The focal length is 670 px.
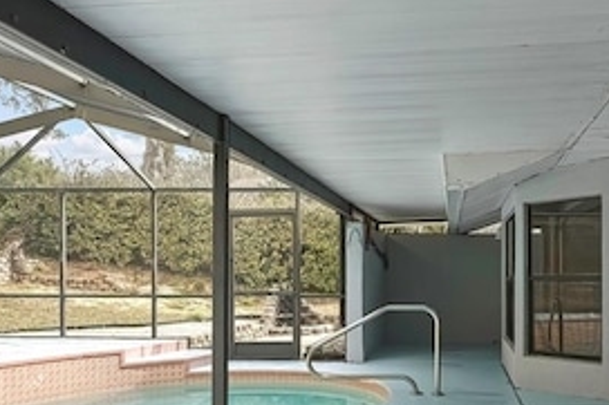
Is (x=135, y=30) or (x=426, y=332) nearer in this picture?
(x=135, y=30)

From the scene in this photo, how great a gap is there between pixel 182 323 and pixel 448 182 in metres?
6.74

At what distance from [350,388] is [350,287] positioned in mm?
2187

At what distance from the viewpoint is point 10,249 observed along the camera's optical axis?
12100 mm

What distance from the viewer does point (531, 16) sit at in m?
2.65

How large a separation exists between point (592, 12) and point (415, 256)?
379 inches

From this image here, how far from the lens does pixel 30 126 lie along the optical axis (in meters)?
10.5

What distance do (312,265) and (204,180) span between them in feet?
7.80

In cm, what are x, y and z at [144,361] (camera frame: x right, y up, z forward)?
(-216, -227, 999)

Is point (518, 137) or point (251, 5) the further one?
point (518, 137)

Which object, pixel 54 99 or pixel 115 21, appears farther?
pixel 54 99

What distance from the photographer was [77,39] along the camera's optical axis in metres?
3.04

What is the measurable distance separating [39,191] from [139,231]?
182 centimetres

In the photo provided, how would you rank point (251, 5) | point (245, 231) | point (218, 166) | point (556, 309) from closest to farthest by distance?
point (251, 5) → point (218, 166) → point (556, 309) → point (245, 231)

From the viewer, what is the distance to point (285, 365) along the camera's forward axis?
30.8 feet

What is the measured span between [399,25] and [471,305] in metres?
9.61

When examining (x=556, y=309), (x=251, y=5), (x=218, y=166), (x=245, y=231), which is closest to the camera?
(x=251, y=5)

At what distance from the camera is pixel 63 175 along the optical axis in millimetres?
12125

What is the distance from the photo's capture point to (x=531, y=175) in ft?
21.5

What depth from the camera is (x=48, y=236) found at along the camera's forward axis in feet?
39.8

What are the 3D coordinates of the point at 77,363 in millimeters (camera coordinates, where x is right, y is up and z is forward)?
(-2888, -2159, 9547)

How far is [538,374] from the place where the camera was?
21.0 ft

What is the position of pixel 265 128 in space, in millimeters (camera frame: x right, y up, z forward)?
(-237, 513, 4977)
